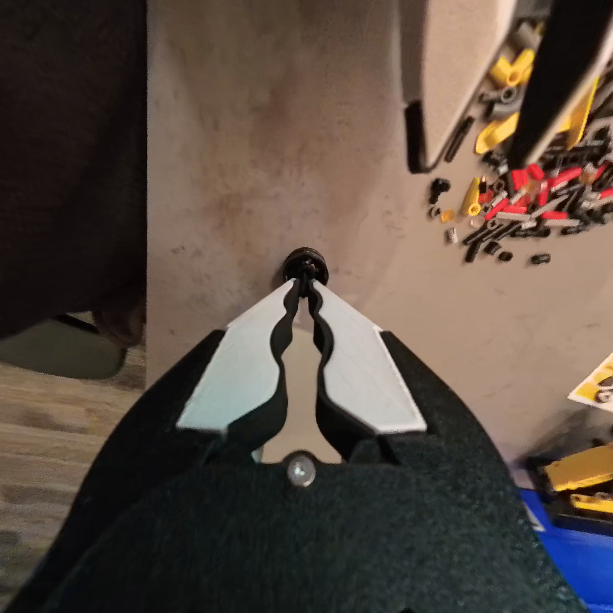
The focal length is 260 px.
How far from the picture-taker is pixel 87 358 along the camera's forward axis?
320 mm

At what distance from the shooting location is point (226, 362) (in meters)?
0.082

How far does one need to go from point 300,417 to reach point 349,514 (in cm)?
22.1

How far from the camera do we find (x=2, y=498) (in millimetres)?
1448

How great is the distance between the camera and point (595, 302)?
20.7 cm

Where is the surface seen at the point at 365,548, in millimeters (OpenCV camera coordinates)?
(10, 40, 42)

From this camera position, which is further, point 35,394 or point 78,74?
point 35,394

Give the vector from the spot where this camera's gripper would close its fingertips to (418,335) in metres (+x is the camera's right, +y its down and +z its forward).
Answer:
(0.095, 0.039, 0.065)

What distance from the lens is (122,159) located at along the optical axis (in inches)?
5.87

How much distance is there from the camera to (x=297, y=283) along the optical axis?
0.427 ft

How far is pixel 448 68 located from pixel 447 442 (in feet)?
0.270

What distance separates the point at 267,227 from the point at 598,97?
0.668ft

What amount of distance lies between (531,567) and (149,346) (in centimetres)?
24.0

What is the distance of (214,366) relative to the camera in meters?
0.081

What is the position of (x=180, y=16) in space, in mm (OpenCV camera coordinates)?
(-64, -148, 132)

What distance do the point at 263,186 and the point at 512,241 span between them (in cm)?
18.0

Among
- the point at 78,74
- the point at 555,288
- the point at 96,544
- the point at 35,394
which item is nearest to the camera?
the point at 96,544

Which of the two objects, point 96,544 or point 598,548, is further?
point 598,548

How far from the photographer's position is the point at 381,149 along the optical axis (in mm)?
159

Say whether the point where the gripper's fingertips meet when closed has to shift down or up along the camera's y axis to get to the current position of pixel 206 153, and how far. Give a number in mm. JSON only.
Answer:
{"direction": "up", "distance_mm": 79}

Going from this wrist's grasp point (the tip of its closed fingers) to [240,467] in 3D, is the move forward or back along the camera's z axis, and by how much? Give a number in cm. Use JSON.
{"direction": "back", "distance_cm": 10.0}

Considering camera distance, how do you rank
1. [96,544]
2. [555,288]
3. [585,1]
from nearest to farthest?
1. [96,544]
2. [585,1]
3. [555,288]

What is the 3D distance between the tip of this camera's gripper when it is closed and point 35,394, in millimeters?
1613

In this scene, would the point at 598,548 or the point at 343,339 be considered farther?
the point at 598,548

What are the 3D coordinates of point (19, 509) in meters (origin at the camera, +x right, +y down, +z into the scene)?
(-1.667, 1.180, 1.496)

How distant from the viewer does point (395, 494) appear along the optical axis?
49mm

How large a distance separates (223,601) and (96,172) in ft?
0.604
